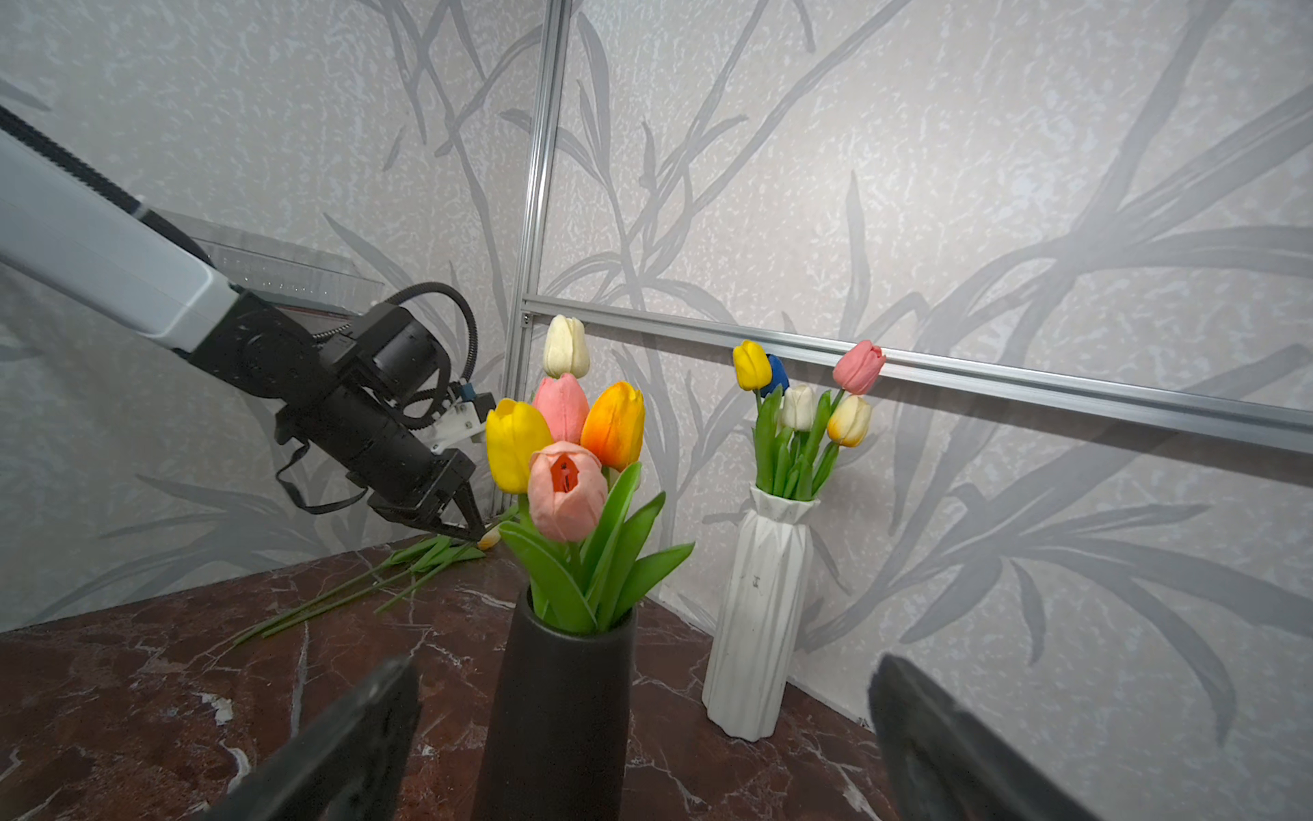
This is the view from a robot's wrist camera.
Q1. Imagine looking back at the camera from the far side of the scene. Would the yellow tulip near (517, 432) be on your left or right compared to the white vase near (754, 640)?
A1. right

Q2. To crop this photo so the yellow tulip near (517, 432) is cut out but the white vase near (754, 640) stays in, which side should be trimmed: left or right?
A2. left

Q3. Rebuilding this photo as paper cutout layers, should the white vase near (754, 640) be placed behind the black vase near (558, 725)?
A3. yes

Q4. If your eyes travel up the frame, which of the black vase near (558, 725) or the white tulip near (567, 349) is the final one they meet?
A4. the white tulip

